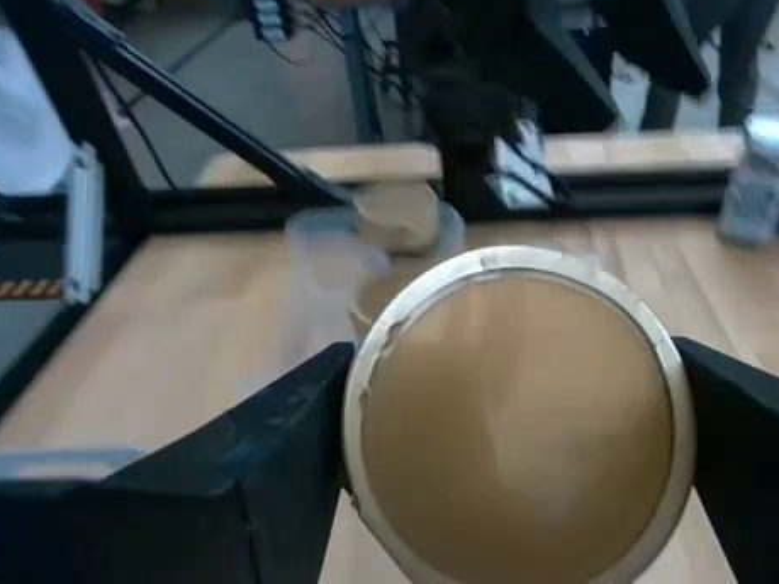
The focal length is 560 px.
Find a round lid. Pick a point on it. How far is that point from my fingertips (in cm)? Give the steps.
Where the fingertips would meet: pixel (506, 373), depth ≈ 10.9 cm
Round lid: pixel (518, 428), depth ≈ 8.9 cm
Forward = object depth - fingertip depth = 8.9 - 10.9 = -2.0 cm
Right of the fingertips ≈ 0.0 cm
Down from the fingertips ≈ 0.6 cm
Straight-line distance = sqrt(forward^2 + right^2 + down^2) = sqrt((-2.0)^2 + 0.0^2 + 0.6^2) = 2.1 cm
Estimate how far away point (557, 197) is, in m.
0.58
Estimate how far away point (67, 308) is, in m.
0.51
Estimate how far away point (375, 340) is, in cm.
9.2
